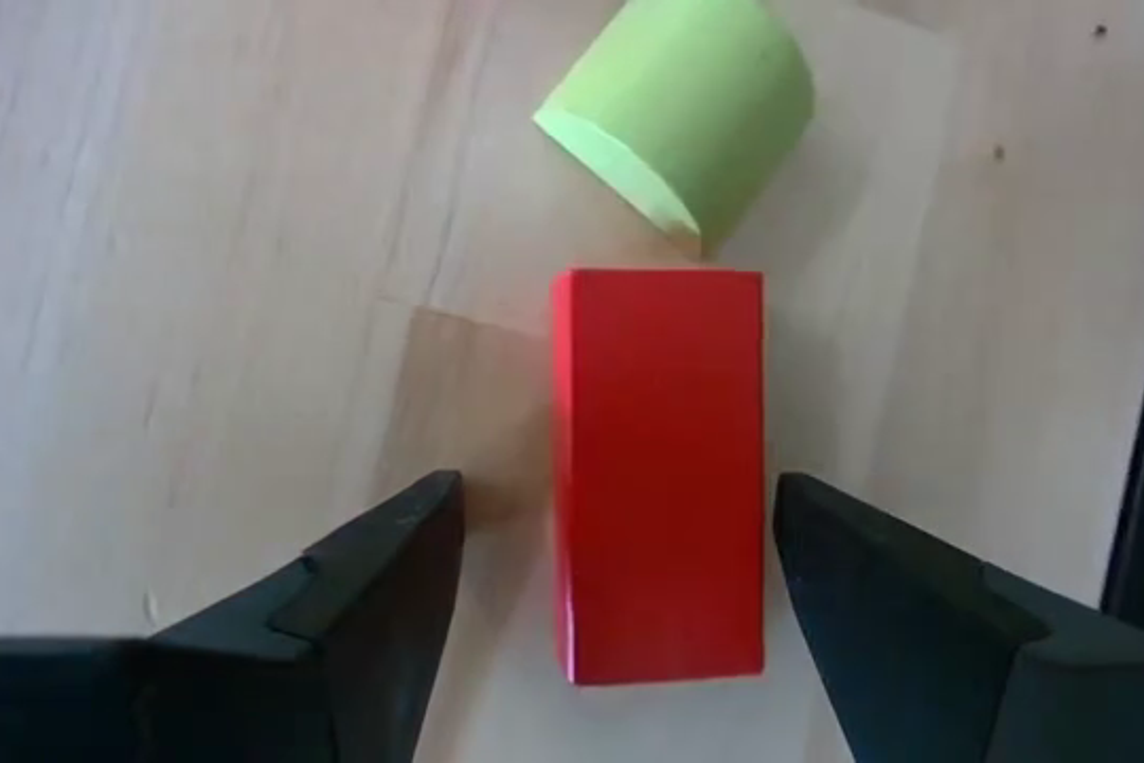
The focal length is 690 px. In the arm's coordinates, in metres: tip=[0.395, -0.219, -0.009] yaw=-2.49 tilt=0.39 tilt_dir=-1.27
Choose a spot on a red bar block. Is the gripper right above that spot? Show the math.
Red bar block: pixel (657, 329)
Spot straight below the gripper: (633, 507)
Gap right in the picture ≈ -0.001 m
Gap up in the picture ≈ 0.027 m
Picture right, in the arm's axes = (cos(yaw), sin(yaw)) = (cos(-2.49), sin(-2.49)) = (-0.795, -0.606)
Picture up, in the arm's axes = (-sin(yaw), cos(yaw)) = (0.606, -0.795)
Move = gap right * picture right + gap up * picture up = -0.001 * (-0.795, -0.606) + 0.027 * (0.606, -0.795) = (0.017, -0.021) m
Goal = tip + move = (0.395, -0.219) + (0.017, -0.021) = (0.412, -0.240) m
Distance to move = sqrt(0.017^2 + (-0.021)^2) = 0.027 m
Lined up (within 0.02 m)? 0.027 >= 0.02, so no
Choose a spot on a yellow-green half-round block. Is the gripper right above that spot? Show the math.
Yellow-green half-round block: pixel (681, 107)
Spot straight below the gripper: (633, 507)
Gap right in the picture ≈ 0.003 m
Gap up in the picture ≈ 0.059 m
Picture right, in the arm's axes = (cos(yaw), sin(yaw)) = (cos(-2.49), sin(-2.49)) = (-0.795, -0.606)
Picture up, in the arm's axes = (-sin(yaw), cos(yaw)) = (0.606, -0.795)
Move = gap right * picture right + gap up * picture up = 0.003 * (-0.795, -0.606) + 0.059 * (0.606, -0.795) = (0.033, -0.049) m
Goal = tip + move = (0.395, -0.219) + (0.033, -0.049) = (0.428, -0.268) m
Distance to move = sqrt(0.033^2 + (-0.049)^2) = 0.059 m
Lined up (within 0.02 m)? 0.059 >= 0.02, so no
